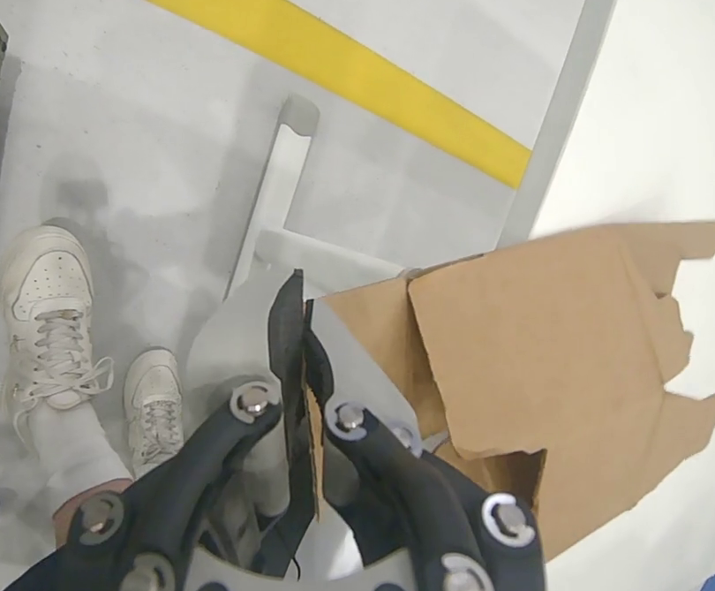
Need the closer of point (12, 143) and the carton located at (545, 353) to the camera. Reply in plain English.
Comparing point (12, 143) and the carton located at (545, 353), the smaller distance from the camera belongs to the carton located at (545, 353).
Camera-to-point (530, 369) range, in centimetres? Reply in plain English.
The distance from the camera to point (530, 369) comes out to 18.6 cm.
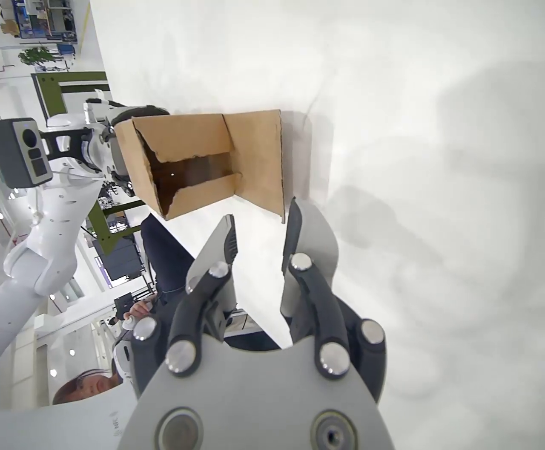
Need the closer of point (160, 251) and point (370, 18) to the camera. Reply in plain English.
Comparing point (160, 251) and point (370, 18), the smaller distance from the camera belongs to point (370, 18).
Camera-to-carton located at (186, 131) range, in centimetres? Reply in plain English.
The distance from the camera to the carton located at (186, 131) comes out to 16.3 cm.
